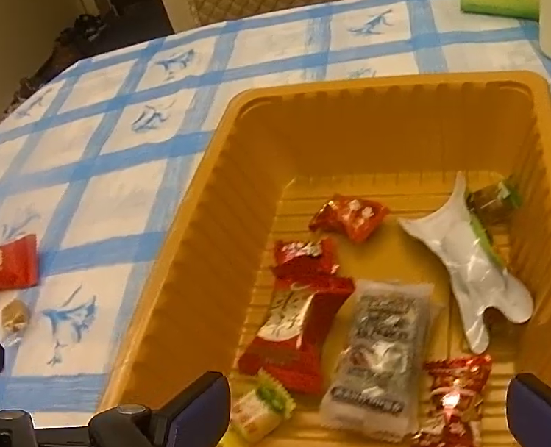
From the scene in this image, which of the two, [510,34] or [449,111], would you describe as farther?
[510,34]

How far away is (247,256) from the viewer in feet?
1.15

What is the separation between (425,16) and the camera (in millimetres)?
551

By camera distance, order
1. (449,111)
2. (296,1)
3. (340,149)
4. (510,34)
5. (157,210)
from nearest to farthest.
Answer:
(449,111) < (340,149) < (157,210) < (510,34) < (296,1)

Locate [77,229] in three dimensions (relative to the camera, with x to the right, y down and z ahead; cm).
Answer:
(-17.1, 0.3, 45.2)

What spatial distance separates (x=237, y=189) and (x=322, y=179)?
74mm

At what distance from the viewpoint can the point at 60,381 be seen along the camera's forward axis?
1.125 feet

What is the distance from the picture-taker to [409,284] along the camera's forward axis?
289mm

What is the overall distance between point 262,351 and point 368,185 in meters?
0.15

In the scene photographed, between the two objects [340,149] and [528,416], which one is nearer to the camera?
[528,416]

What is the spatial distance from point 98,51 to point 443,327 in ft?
9.76

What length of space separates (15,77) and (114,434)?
2.90 metres

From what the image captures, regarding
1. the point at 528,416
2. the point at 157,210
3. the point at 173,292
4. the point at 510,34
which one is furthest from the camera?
the point at 510,34

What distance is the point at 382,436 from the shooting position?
24.6 centimetres

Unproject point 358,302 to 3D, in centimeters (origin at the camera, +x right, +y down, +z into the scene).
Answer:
(4.4, 4.2, 28.8)

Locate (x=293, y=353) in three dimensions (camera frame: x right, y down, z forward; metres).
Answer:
(0.008, 0.066, 0.274)

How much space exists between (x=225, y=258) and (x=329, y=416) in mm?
121

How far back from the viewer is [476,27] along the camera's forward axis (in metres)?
0.51

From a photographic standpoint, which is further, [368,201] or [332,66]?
[332,66]

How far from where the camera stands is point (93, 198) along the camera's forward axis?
1.568 ft

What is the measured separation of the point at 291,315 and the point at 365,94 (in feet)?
0.53

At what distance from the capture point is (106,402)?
0.24m

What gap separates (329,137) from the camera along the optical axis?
15.07 inches
